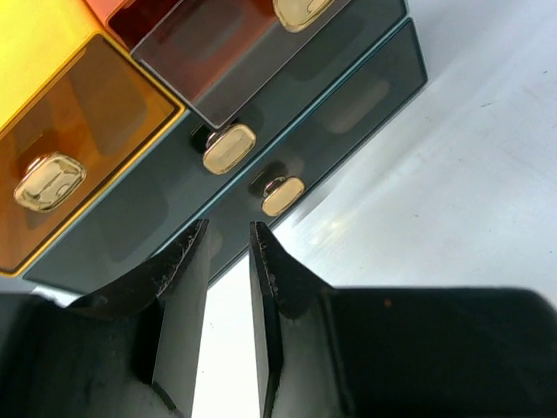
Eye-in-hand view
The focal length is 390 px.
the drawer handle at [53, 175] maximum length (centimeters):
3.8
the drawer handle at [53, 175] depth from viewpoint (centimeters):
21.3
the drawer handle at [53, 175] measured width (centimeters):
2.7
